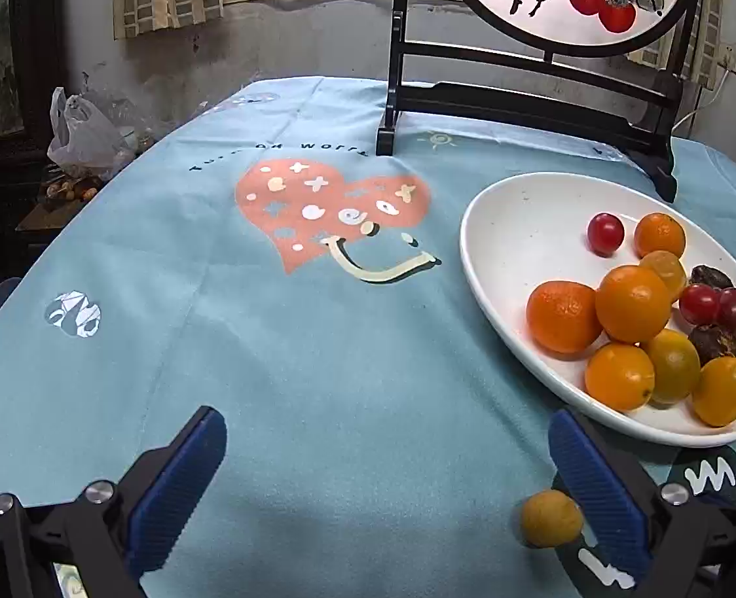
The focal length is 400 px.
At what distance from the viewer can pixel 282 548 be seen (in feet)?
0.454

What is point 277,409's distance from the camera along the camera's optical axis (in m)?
0.184

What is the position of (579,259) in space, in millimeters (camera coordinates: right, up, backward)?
(156, 29, -268)

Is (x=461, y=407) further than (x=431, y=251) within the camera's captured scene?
No

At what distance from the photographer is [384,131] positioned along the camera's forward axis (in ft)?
1.273

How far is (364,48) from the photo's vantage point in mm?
910

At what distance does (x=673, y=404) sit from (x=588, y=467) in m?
0.151

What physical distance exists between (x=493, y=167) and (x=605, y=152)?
0.234 meters

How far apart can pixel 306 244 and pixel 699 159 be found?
0.642 meters

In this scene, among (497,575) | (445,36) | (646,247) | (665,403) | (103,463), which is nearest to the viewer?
(497,575)

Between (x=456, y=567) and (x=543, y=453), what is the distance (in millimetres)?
67

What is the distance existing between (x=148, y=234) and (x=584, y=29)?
46.9cm

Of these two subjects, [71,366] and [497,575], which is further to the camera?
[71,366]

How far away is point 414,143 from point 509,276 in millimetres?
222

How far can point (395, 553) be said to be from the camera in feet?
0.456

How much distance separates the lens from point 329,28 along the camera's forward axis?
0.881 m

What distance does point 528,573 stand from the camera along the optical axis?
130mm

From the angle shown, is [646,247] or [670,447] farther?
[646,247]

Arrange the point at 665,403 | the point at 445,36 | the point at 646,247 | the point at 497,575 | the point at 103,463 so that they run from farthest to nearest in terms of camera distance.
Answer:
the point at 445,36
the point at 646,247
the point at 665,403
the point at 103,463
the point at 497,575

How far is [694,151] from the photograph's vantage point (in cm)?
48.6

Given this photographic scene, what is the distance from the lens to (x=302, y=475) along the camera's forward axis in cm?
16.2

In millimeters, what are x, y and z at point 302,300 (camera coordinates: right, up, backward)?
(-39, -1, -234)

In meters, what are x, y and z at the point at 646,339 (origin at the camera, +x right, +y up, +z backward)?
(0.133, -0.020, -0.159)
